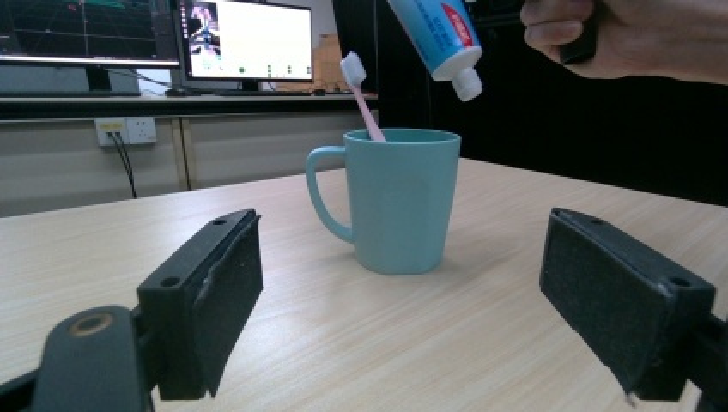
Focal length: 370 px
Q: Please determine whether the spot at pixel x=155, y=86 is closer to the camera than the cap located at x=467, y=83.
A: nope
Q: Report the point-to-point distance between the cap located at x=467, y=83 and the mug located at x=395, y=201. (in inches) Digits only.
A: 3.8
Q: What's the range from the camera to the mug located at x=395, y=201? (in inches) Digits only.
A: 10.2
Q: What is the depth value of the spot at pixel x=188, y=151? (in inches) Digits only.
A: 55.5
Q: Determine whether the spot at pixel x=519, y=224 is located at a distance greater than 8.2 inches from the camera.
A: yep
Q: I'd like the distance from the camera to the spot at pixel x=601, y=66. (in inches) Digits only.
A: 9.8
